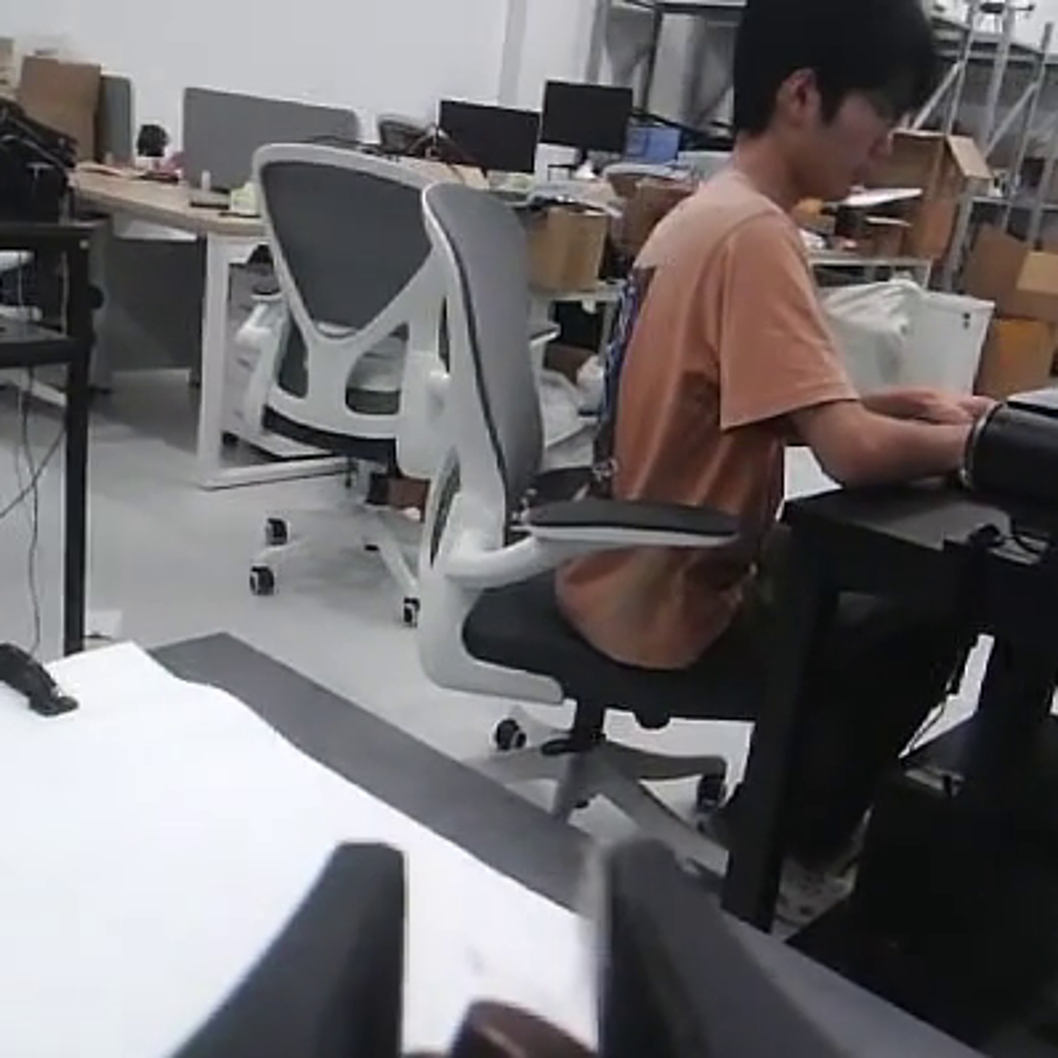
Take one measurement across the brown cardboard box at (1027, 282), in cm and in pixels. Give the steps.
Real size ≈ 27.5 cm
Opposite edges: (1019, 318), (1036, 251)
Apparent size = √((1036 − 1019)² + (318 − 251)²) = 69 px
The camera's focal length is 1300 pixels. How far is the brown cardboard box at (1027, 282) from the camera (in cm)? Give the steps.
Depth = focal length × real size ÷ apparent size = 1300 × 27.5 ÷ 69 = 518.1 cm
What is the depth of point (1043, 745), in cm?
184.6
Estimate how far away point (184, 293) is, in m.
4.317
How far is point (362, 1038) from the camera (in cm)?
9.1
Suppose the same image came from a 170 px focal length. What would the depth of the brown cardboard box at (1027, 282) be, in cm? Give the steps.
Depth = focal length × real size ÷ apparent size = 170 × 27.5 ÷ 69 = 67.8 cm
